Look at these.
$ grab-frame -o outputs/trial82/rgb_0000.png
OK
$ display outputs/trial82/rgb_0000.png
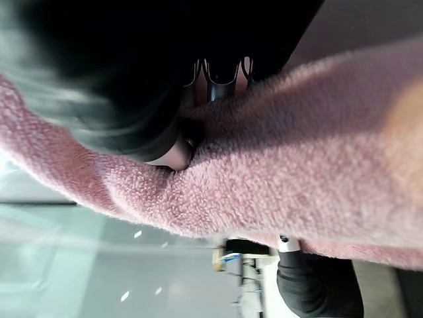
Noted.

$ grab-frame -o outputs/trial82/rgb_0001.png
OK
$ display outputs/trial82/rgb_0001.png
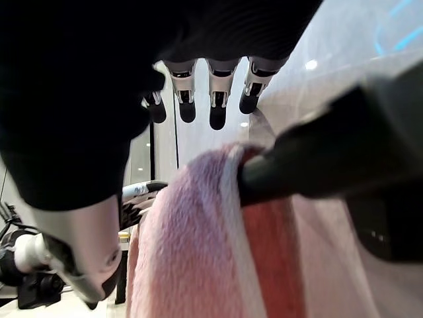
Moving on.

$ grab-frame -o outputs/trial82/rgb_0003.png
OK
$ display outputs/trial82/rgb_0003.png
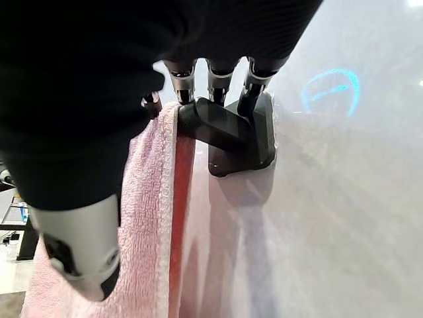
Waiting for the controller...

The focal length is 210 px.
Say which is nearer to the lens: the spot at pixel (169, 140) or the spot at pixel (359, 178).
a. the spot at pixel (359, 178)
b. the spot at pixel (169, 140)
a
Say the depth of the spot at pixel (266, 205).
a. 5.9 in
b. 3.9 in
a
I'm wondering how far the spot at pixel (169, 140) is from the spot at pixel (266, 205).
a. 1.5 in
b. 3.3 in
b
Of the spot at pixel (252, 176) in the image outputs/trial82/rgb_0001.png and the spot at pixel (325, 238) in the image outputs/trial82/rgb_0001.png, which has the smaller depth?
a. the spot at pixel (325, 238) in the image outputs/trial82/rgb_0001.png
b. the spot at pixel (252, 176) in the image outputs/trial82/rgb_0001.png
b
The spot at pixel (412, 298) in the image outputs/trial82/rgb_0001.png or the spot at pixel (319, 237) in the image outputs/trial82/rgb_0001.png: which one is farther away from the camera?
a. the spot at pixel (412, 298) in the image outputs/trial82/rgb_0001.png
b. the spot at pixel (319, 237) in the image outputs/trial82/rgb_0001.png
b
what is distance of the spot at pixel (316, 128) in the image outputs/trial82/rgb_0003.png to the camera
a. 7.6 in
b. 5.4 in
b
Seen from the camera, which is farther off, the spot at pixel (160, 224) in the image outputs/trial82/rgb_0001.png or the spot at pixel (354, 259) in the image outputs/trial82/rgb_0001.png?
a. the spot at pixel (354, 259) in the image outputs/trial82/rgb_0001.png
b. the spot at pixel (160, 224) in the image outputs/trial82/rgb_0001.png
a
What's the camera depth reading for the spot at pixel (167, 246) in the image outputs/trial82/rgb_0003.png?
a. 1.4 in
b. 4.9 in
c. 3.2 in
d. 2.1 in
b
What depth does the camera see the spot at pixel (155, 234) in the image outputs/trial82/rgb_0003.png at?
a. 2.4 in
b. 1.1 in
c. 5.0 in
c
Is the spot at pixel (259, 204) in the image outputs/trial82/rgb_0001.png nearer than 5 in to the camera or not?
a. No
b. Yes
b
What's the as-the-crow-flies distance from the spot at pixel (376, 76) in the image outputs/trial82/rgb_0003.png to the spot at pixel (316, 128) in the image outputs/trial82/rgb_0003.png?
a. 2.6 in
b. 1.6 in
b
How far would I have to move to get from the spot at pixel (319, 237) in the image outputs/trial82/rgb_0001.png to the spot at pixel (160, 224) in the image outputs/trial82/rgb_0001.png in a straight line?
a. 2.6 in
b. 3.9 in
b
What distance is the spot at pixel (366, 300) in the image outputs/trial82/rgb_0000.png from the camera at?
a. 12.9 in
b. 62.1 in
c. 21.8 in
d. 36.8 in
a
